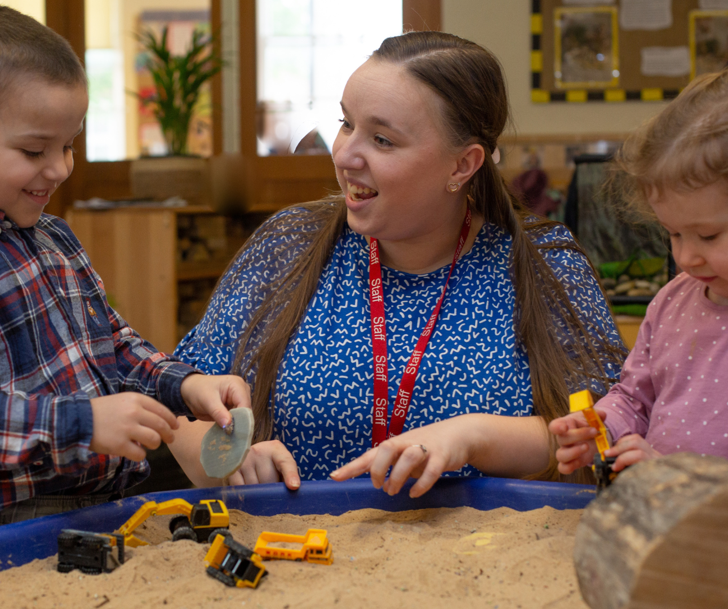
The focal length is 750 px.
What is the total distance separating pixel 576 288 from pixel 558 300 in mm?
44

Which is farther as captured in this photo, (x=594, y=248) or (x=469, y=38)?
(x=469, y=38)

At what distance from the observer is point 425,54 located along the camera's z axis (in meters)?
1.19

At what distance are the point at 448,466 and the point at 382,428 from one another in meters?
0.24

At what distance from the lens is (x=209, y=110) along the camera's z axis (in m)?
4.75

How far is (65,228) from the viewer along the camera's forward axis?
1074 mm

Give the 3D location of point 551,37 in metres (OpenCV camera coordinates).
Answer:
(0.87, -1.24, 3.49)

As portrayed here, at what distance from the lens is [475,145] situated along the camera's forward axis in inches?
48.6

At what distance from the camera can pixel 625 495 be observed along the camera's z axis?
0.59 meters

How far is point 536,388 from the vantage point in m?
1.16

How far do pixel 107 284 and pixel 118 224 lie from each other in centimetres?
29

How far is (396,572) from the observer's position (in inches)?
30.6

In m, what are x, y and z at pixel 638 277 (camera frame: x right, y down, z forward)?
(0.90, -0.09, 2.45)

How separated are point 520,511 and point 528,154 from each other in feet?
9.16

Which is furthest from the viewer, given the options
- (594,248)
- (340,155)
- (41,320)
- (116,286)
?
(116,286)

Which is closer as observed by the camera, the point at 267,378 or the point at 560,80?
the point at 267,378

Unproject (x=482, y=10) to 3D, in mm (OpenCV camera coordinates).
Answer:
(553, -1371, 3498)

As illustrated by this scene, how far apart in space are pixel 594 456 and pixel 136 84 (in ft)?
17.0

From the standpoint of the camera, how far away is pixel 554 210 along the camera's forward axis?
2.82 meters

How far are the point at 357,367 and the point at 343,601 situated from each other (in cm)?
52

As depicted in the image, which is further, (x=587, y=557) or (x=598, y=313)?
(x=598, y=313)

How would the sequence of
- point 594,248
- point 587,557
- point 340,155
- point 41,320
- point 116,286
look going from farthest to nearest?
point 116,286
point 594,248
point 340,155
point 41,320
point 587,557

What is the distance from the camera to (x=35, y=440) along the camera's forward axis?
78cm
